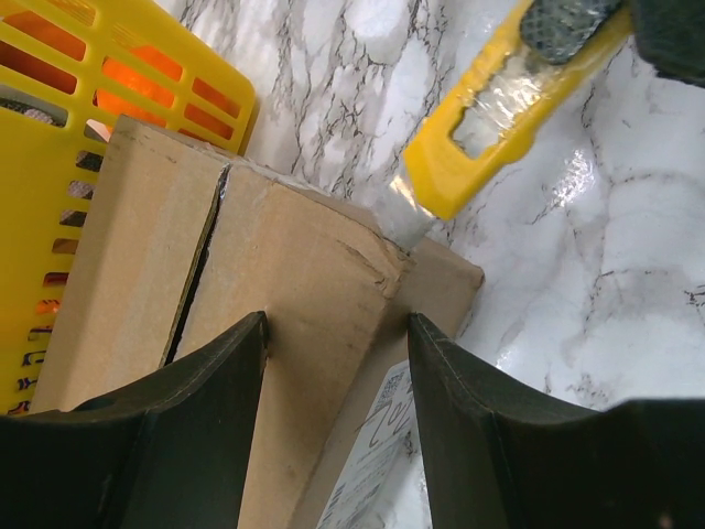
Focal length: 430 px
[request] how far behind the knife at (496, 110), depth-wise, is the spot at pixel (184, 190) (centimeters)?
[reply] 6.5 centimeters.
[request] Work out how far the spot at pixel (632, 185) is from the knife at (496, 110). (in centimeters)
[reply] 12.0 centimeters.
[request] farther from camera: the spot at pixel (209, 270) or the spot at pixel (514, 341)?
[reply] The spot at pixel (514, 341).
[request] distance camera the spot at pixel (505, 128)
(in centimeters)
[reply] 10.4 centimeters.
[request] Find the distance between the spot at pixel (186, 504) and the camera. (in centimeters)
[reply] 7.9 centimeters.
